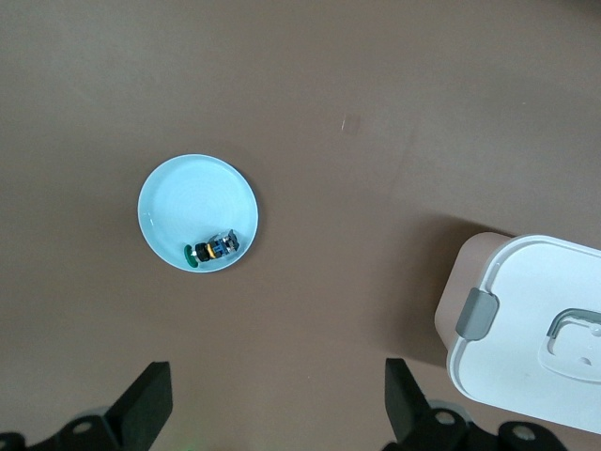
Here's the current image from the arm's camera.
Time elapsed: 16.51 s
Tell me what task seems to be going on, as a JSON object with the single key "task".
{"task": "possibly moving the small object between the plate and the box"}

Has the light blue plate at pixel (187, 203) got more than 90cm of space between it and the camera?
Nope.

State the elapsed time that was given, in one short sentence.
The elapsed time is 16.51 s.

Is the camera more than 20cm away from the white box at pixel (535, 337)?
Yep.

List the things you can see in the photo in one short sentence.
There is a light blue plate with a small multicoloured object on it, a lidded box with grey clips, and two black gripper fingers on a brownish surface.

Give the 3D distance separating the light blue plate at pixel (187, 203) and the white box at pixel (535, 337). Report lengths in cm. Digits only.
52.0

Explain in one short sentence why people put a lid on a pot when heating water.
A lid traps heat and steam, so the water boils sooner.

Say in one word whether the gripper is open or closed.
Open

